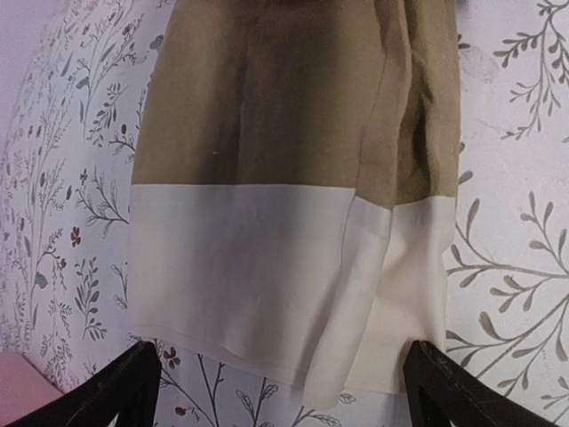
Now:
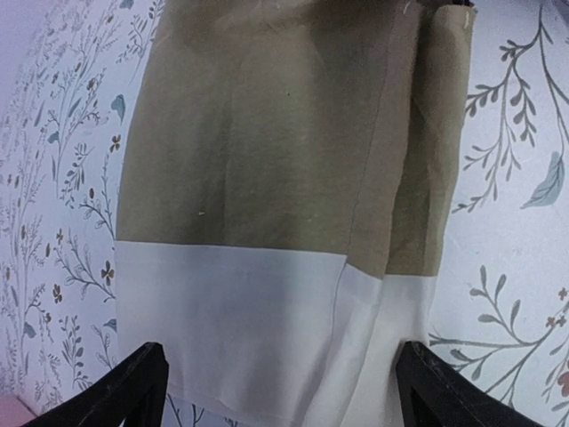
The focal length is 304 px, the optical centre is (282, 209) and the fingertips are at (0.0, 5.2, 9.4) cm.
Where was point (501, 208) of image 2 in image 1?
[545, 140]
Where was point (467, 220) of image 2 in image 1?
[515, 147]
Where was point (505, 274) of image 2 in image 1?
[552, 202]
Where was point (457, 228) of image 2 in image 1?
[506, 153]
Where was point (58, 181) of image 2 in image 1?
[86, 122]
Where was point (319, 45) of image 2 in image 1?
out of view
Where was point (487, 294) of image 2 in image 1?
[536, 220]
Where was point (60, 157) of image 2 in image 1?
[89, 100]
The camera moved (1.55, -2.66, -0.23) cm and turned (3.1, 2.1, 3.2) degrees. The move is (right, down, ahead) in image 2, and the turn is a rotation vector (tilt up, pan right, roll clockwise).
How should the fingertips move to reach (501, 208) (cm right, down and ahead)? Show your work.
Same point in image 1: (545, 140)
Lens distortion: too large to triangulate
Depth ~ 8.9 cm
Right of the camera ~ 7.9 cm
Down from the camera ~ 0.0 cm
From the fingertips = (right, down, depth) - fingertips = (7.9, 0.0, 8.9) - (0.0, 5.2, 9.4) = (7.9, -5.2, -0.5) cm
Between the fingers? no
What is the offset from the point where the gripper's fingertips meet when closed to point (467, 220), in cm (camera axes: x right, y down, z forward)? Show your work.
Same point in image 1: (515, 147)
Lens distortion: too large to triangulate
Depth ~ 9.4 cm
Right of the camera ~ 6.6 cm
Down from the camera ~ 0.4 cm
From the fingertips = (right, down, depth) - fingertips = (6.6, 0.4, 9.4) - (0.0, 5.2, 9.4) = (6.6, -4.8, 0.0) cm
Between the fingers? no
